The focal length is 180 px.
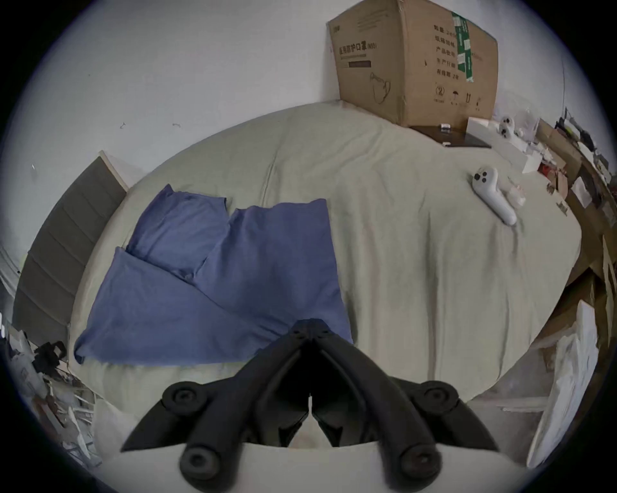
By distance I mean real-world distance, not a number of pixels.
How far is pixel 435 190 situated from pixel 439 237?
10.6 cm

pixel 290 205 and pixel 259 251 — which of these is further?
pixel 290 205

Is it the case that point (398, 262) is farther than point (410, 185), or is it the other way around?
point (410, 185)

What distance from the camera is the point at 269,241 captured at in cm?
23.3

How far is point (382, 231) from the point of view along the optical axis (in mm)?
218

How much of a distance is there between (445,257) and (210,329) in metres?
0.286

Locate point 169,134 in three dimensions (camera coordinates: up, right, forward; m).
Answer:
(0.641, -0.792, 0.704)

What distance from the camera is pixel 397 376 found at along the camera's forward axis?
124 millimetres

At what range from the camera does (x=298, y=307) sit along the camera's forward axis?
0.590ft

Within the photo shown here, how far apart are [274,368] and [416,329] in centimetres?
14.6

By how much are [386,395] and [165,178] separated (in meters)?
0.858

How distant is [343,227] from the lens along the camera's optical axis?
9.13 inches

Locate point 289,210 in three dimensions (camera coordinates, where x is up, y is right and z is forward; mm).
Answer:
(53, -27, 260)

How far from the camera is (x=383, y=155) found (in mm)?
328

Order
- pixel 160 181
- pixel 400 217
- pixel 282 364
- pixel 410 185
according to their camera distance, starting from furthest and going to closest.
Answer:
pixel 160 181
pixel 410 185
pixel 400 217
pixel 282 364

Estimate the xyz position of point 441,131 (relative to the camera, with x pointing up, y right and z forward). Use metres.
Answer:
(0.371, 0.429, 0.405)

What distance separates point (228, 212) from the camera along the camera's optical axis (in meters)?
0.301

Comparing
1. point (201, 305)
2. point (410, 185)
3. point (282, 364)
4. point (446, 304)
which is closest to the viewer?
point (282, 364)

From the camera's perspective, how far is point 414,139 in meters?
0.369

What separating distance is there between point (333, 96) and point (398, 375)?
115.7cm

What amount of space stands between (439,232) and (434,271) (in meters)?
0.062

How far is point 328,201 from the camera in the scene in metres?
0.266

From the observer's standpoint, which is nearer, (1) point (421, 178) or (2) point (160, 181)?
(1) point (421, 178)
